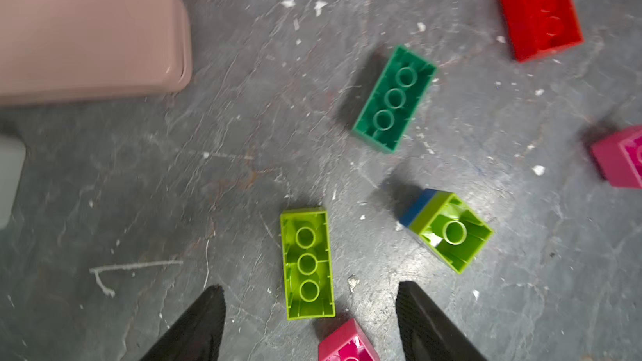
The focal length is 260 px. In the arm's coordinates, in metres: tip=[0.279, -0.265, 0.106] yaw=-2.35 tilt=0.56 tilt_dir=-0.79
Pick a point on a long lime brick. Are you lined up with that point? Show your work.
Long lime brick: at (307, 262)
Spot straight below the gripper: (311, 246)
Gap right in the picture ~ -0.002 m
Gap up in the picture ~ -0.011 m
Picture right, in the arm's axes = (cos(yaw), sin(yaw)) = (cos(-2.35), sin(-2.35)) = (-0.703, -0.711)
Picture up, in the arm's axes = (-sin(yaw), cos(yaw)) = (0.711, -0.703)
Move = gap right * picture right + gap up * picture up = -0.002 * (-0.703, -0.711) + (-0.011) * (0.711, -0.703) = (-0.006, 0.009) m
Target = tip + move = (0.279, -0.265) + (-0.006, 0.009) = (0.273, -0.256) m
Distance to move = sqrt((-0.006)**2 + 0.009**2) = 0.011 m
Lined up (within 0.02 m)? 0.011 < 0.02, so yes
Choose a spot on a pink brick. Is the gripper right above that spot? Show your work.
Pink brick: at (352, 359)
Spot straight below the gripper: (311, 246)
Gap right in the picture ~ 0.026 m
Gap up in the picture ~ -0.068 m
Picture right, in the arm's axes = (cos(yaw), sin(yaw)) = (cos(-2.35), sin(-2.35)) = (-0.703, -0.711)
Picture up, in the arm's axes = (-sin(yaw), cos(yaw)) = (0.711, -0.703)
Move = gap right * picture right + gap up * picture up = 0.026 * (-0.703, -0.711) + (-0.068) * (0.711, -0.703) = (-0.067, 0.029) m
Target = tip + move = (0.279, -0.265) + (-0.067, 0.029) = (0.212, -0.236) m
Distance to move = sqrt((-0.067)**2 + 0.029**2) = 0.073 m
Lined up (within 0.02 m)? 0.073 >= 0.02, so no
